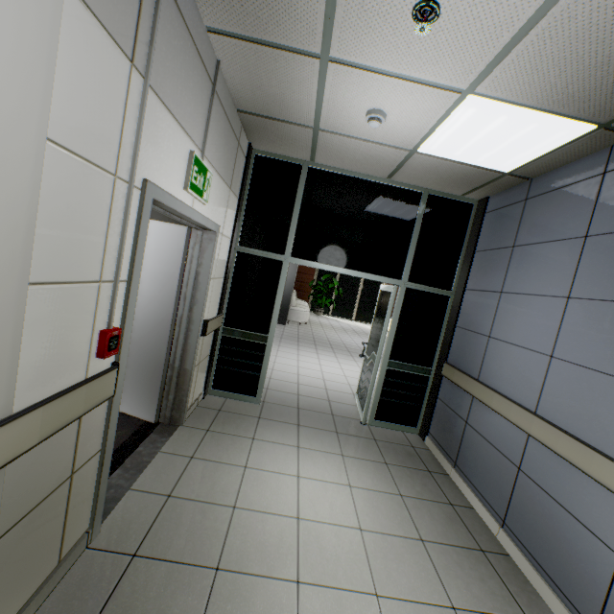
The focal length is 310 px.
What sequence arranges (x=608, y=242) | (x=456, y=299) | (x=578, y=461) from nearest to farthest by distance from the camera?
(x=578, y=461) → (x=608, y=242) → (x=456, y=299)

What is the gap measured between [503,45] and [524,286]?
2027 mm

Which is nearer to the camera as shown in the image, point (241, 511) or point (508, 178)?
point (241, 511)

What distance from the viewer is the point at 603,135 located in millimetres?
2242

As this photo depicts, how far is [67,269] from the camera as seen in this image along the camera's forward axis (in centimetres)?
125

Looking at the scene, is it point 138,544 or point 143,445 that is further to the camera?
point 143,445

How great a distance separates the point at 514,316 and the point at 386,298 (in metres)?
1.78

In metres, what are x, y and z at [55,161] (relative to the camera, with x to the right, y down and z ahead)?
(-0.89, -0.51, 1.09)

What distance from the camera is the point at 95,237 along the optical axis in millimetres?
1375

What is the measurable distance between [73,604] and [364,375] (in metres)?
4.02

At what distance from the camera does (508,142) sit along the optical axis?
102 inches

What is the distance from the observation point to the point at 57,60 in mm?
1016

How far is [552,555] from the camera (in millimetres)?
2148

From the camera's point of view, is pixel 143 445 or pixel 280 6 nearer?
pixel 280 6

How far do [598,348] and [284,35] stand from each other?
2.95 m

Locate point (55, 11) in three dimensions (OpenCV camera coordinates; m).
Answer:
(-0.77, -0.91, 0.94)

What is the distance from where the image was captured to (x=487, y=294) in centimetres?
347

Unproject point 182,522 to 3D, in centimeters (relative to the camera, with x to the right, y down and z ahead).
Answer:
(-86, 150, 213)

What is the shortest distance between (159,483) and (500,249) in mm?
4009

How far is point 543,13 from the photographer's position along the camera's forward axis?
4.84 feet

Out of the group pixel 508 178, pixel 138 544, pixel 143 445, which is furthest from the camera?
pixel 508 178

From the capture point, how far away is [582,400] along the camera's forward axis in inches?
85.0

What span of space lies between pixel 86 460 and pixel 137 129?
5.73 feet
